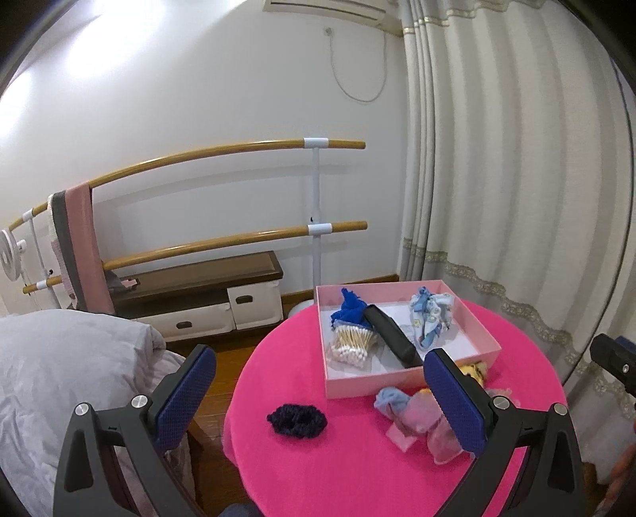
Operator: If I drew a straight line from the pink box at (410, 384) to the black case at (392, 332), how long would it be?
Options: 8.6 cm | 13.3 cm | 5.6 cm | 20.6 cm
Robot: 8.6 cm
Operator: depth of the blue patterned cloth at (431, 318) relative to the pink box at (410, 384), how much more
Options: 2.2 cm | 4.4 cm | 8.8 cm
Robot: 8.8 cm
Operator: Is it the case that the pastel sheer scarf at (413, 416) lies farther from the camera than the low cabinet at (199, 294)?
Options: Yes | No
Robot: No
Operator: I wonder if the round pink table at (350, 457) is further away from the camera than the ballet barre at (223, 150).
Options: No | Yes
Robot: No
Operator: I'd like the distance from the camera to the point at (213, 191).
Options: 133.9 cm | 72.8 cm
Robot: 133.9 cm
